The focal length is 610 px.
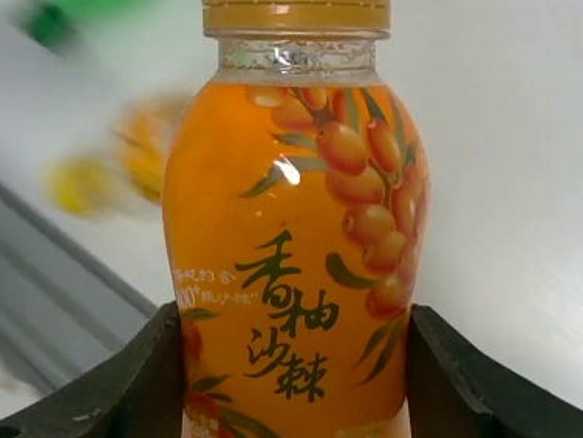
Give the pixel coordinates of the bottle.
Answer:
(296, 158)

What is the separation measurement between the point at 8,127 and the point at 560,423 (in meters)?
0.399

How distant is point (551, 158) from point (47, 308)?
0.936ft

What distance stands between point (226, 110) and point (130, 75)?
0.919 ft

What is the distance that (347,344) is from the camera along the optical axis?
0.376ft

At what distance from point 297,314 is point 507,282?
181mm

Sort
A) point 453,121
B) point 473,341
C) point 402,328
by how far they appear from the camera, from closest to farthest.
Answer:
point 402,328 < point 473,341 < point 453,121

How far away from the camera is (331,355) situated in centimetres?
11.4

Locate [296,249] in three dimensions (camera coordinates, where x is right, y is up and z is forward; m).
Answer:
(0.001, -0.005, 0.106)

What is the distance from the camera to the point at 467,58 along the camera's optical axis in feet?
0.958

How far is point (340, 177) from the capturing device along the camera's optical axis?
10.6cm

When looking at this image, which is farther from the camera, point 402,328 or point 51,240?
point 51,240

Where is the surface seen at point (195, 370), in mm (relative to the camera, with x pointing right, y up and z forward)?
(-20, -31, 124)

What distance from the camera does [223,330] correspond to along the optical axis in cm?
11.6

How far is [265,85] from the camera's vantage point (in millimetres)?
108

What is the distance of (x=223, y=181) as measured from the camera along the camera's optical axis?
108 mm

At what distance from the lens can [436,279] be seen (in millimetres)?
276

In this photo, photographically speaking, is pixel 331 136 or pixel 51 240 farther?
pixel 51 240
